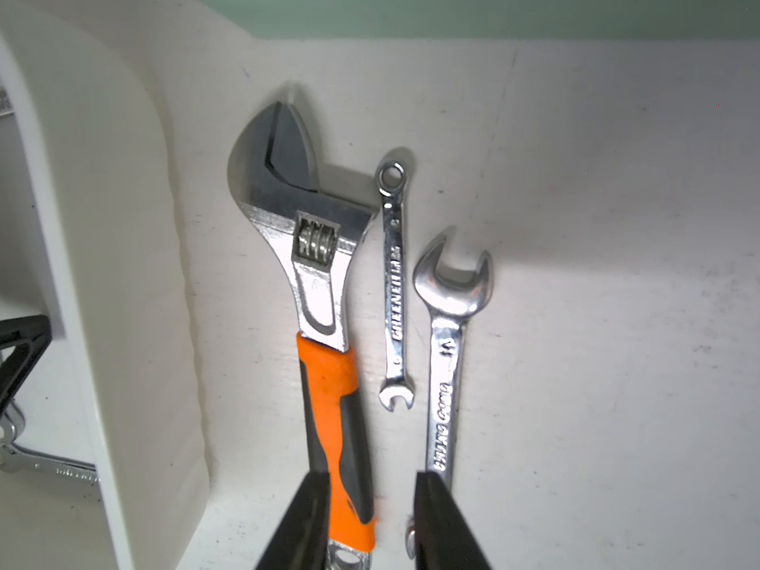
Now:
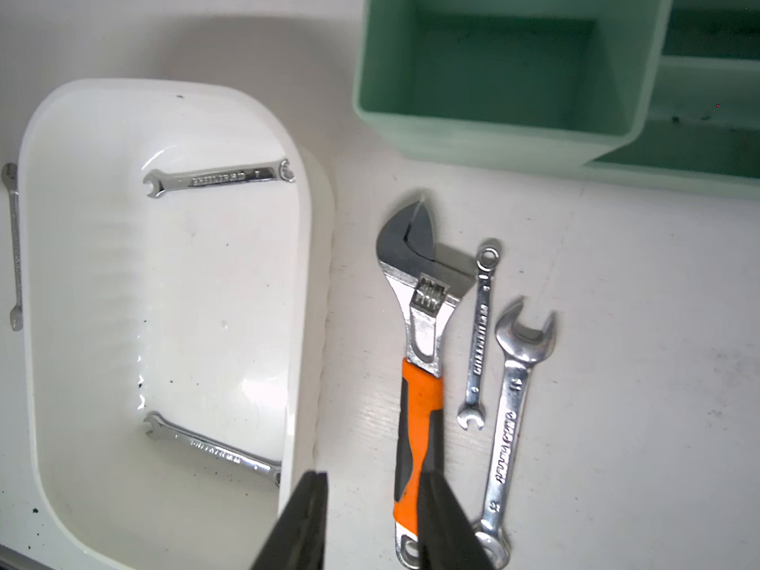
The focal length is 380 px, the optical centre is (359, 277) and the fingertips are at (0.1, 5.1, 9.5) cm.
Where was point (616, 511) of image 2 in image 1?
[584, 480]
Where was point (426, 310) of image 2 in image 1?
[315, 263]
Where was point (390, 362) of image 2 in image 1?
[285, 339]
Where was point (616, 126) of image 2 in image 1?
out of view
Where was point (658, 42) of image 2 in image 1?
out of view
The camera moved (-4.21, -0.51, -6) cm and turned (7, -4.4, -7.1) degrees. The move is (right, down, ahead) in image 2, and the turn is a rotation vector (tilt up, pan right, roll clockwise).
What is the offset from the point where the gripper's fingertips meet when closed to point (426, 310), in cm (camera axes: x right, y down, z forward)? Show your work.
Same point in image 1: (315, 263)
Lens distortion: small
Without the rotation = (315, 263) rotated by (-7, 4.4, 7.1) degrees = (343, 306)
Shift in x = 343 − 426 = -83 px
Pixels from centre = 343 − 359 = -16 px
Depth = (focal length × move right − pixels from centre × move ahead) / shift = (380 × (-4.21) − (-16) × (-6)) / (-83) = (-1599.8 − 96) / (-83) = -1695.8 / (-83) = 20.4 cm
Right of the camera = (x − centre x) × depth / focal length = (426 − 359) × 20.4 / 380 = 3.6 cm
Down from the camera = (y − centre y) × depth / focal length = (310 − 277) × 20.4 / 380 = 1.8 cm
Offset = (right, down, depth) − fingertips = (3.6, 1.8, 20.4) − (0.1, 5.1, 9.5) = (3.5, -3.3, 10.9) cm
Between the fingers? no
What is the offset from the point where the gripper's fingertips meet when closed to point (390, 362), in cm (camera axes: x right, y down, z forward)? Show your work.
Same point in image 1: (285, 339)
Lens distortion: small
Without the rotation = (285, 339) rotated by (-7, 4.4, 7.1) degrees = (303, 379)
Shift in x = 303 − 390 = -87 px
Pixels from centre = 303 − 359 = -56 px
Depth = (focal length × move right − pixels from centre × move ahead) / shift = (380 × (-4.21) − (-56) × (-6)) / (-87) = (-1599.8 − 336) / (-87) = -1935.8 / (-87) = 22.3 cm
Right of the camera ≈ 1.9 cm
Down from the camera ≈ 4.7 cm
Offset = (right, down, depth) − fingertips = (1.9, 4.7, 22.3) − (0.1, 5.1, 9.5) = (1.8, -0.4, 12.8) cm
Between the fingers? no
